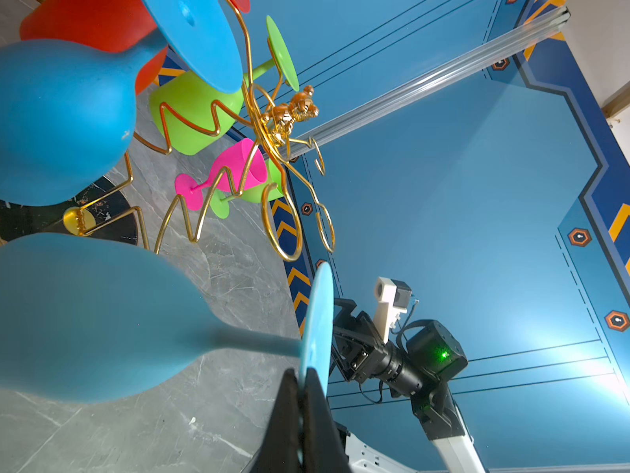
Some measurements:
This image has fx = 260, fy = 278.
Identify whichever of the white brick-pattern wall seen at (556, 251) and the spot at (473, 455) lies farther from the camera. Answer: White brick-pattern wall not found
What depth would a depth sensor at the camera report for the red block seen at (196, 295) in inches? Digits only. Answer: Not found
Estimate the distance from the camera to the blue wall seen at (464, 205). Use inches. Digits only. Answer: 31.2
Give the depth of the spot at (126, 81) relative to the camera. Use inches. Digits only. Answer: 5.6
